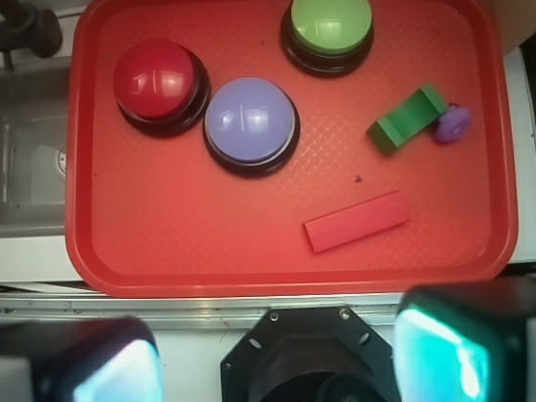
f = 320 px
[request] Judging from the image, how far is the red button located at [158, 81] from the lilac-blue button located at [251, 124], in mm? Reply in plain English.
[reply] Straight-line distance, the red button located at [158, 81] to the lilac-blue button located at [251, 124]: 89 millimetres.
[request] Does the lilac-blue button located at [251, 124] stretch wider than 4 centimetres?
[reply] yes
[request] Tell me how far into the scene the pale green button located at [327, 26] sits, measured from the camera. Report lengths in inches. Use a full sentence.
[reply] The pale green button located at [327, 26] lies at roughly 10.5 inches from the camera.
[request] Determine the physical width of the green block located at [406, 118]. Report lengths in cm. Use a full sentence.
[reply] A gripper closing on the green block located at [406, 118] needs an opening of about 3.0 centimetres.
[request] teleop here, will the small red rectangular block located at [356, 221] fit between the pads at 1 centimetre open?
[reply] no
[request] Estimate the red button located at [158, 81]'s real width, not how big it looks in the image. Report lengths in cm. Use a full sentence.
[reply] The estimated width of the red button located at [158, 81] is 7.3 centimetres.
